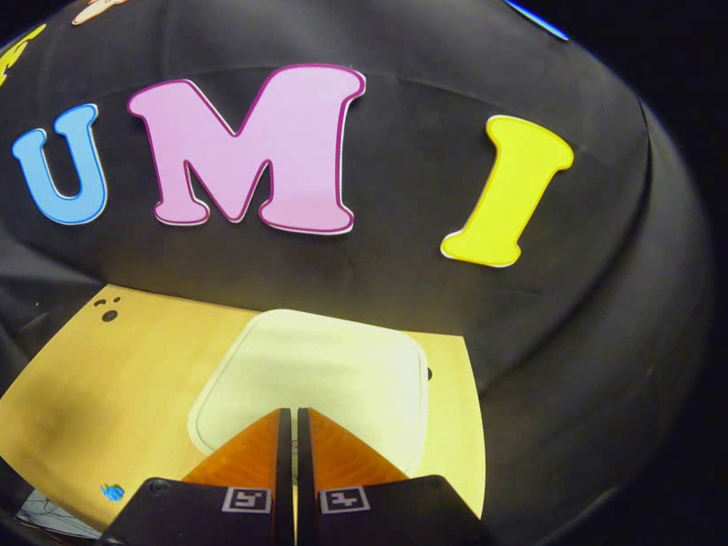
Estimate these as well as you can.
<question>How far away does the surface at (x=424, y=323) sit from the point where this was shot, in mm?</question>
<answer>640 millimetres from the camera.</answer>
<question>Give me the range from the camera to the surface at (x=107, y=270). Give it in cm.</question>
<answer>It's 54.3 centimetres away.</answer>
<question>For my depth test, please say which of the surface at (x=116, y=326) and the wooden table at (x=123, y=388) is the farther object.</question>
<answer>It's the surface at (x=116, y=326).</answer>
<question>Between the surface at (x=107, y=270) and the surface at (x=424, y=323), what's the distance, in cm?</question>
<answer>Estimated: 85.6 centimetres.</answer>
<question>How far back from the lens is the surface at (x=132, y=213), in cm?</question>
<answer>Around 39.0 centimetres.</answer>
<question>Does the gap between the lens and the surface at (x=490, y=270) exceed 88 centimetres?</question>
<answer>No.</answer>
